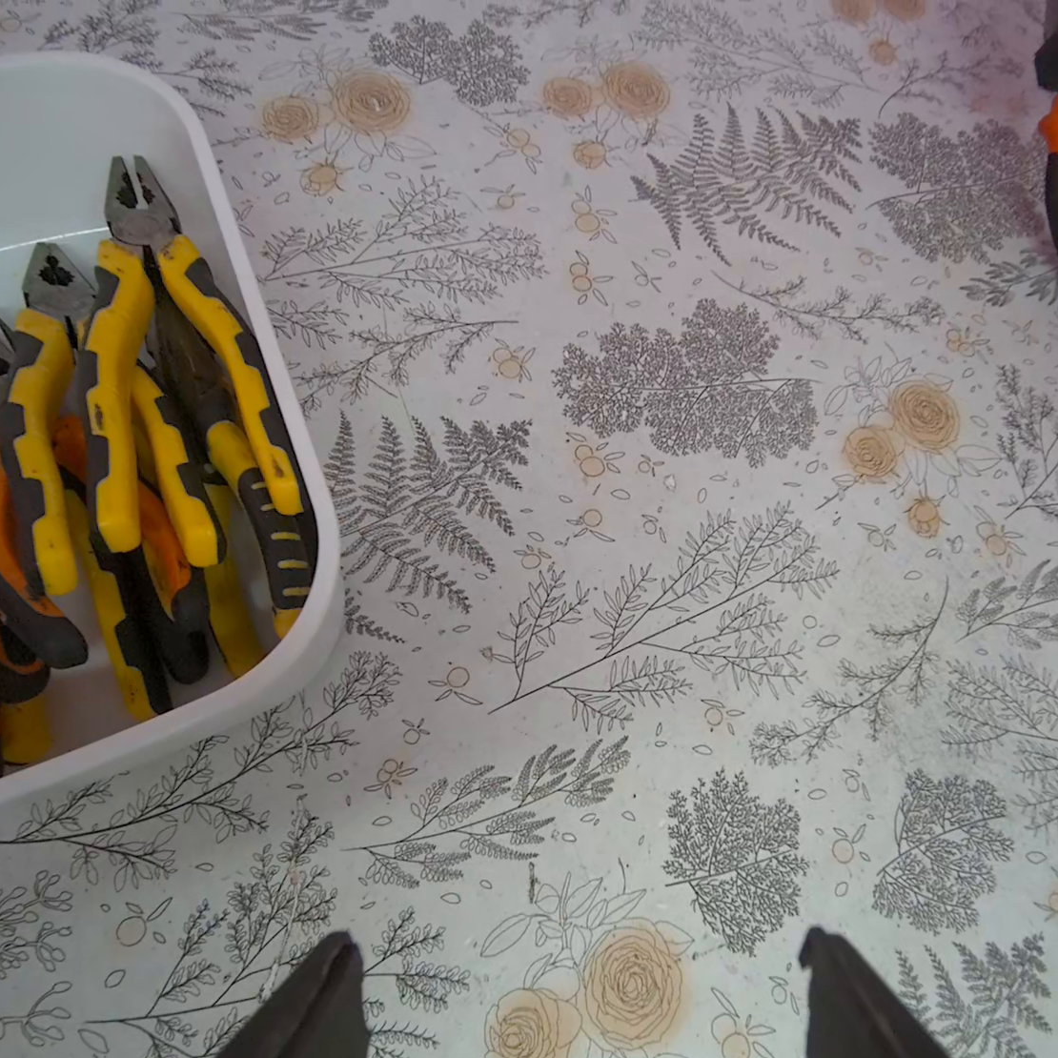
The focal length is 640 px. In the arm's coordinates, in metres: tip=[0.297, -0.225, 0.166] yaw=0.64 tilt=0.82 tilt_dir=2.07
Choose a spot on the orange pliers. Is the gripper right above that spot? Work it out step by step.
Orange pliers: pixel (1056, 200)
Spot straight below the gripper: (542, 883)
Gap right in the picture ≈ 0.264 m
Gap up in the picture ≈ 0.316 m
Picture right, in the arm's axes = (cos(yaw), sin(yaw)) = (cos(0.64), sin(0.64)) = (0.802, 0.597)
Picture up, in the arm's axes = (-sin(yaw), cos(yaw)) = (-0.597, 0.802)
Move = gap right × picture right + gap up × picture up = 0.264 × (0.802, 0.597) + 0.316 × (-0.597, 0.802) = (0.023, 0.411) m
Goal = tip + move = (0.297, -0.225) + (0.023, 0.411) = (0.320, 0.186) m
Distance to move = √(0.023² + 0.411²) = 0.412 m
Lined up (within 0.02 m)? 0.412 ≥ 0.02, so no
